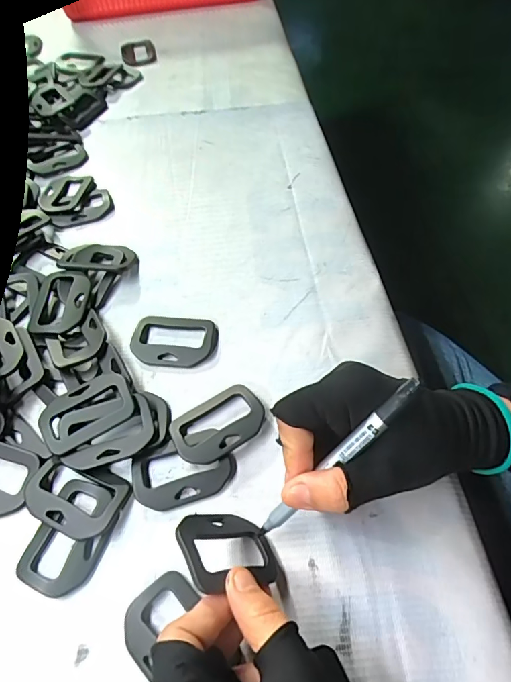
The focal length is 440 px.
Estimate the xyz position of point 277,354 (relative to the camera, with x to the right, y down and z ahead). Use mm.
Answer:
(16, 10, 324)

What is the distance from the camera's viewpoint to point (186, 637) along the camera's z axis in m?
0.18

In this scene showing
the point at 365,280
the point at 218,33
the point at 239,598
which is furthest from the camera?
the point at 218,33

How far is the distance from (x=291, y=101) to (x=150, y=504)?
0.46 m

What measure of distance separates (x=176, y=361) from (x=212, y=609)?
16.6 centimetres

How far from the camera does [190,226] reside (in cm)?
39.9

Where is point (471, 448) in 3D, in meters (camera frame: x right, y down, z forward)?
(0.116, 0.058, 0.238)

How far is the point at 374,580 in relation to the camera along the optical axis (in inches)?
9.59

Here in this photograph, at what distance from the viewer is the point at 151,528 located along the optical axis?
262 millimetres

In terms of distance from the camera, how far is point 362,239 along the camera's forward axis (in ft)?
1.25

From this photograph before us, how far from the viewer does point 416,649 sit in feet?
0.74

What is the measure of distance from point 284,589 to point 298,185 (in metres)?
0.34

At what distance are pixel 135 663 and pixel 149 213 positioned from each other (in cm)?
34.1

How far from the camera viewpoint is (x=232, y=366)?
0.32 metres

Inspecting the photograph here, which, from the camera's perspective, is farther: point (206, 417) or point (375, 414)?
point (206, 417)

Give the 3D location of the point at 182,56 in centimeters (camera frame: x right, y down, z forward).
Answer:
(-9.4, -36.5, 57.0)

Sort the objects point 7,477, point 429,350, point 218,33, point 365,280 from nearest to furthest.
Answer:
1. point 7,477
2. point 365,280
3. point 429,350
4. point 218,33

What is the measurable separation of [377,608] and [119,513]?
0.508 feet

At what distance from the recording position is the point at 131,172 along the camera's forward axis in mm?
447

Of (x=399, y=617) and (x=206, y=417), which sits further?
(x=206, y=417)

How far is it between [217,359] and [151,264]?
4.41 inches

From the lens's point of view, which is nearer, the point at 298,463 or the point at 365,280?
the point at 298,463

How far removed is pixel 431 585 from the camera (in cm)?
24.0
